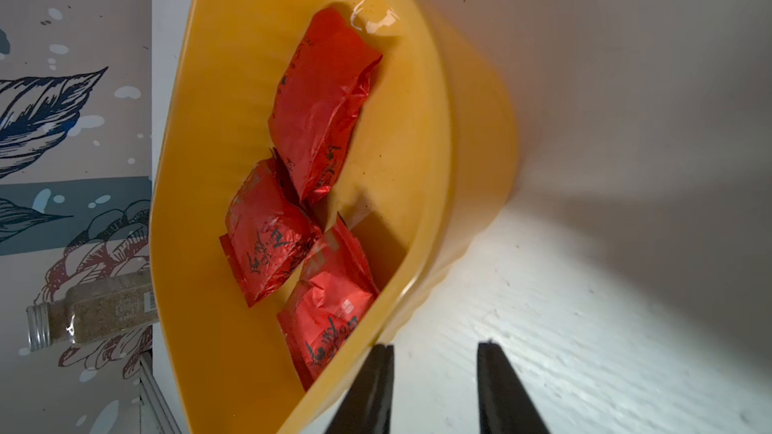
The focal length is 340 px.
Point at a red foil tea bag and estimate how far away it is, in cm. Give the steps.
Position in the image: (324, 83)
Edges: (291, 177), (348, 23)
Size in the image = sqrt((348 - 291)**2 + (177 - 23)**2) = 164 px
Physical size ~ 8.0 cm
Depth = focal length * physical size / size in the image = 340 * 8.0 / 164 = 16.6 cm
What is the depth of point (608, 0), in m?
0.108
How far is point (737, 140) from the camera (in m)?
0.091
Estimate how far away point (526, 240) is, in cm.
13.1
